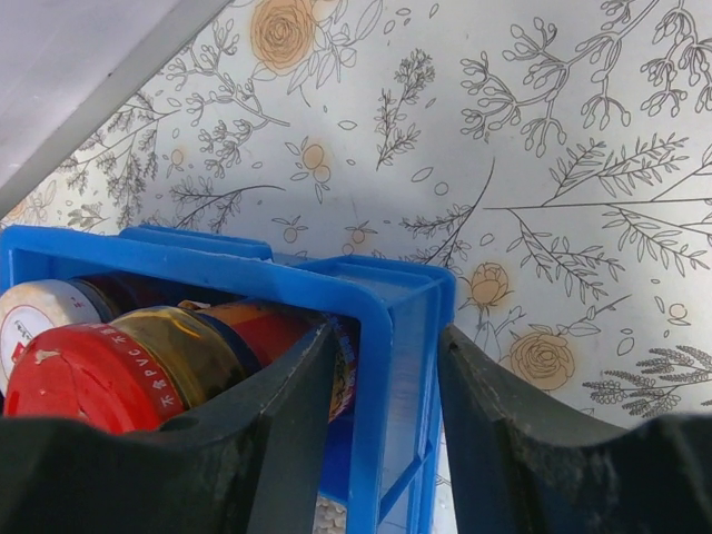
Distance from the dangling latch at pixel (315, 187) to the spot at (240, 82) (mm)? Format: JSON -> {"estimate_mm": null}
Where in the image can you see a blue plastic divided tray? Format: JSON -> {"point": [189, 258]}
Please tell me the depth of the spot at (443, 120) as seen from the camera. (in mm) Format: JSON -> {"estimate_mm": 210}
Report the depth value at the spot at (388, 503). (in mm) Format: JSON -> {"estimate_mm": 167}
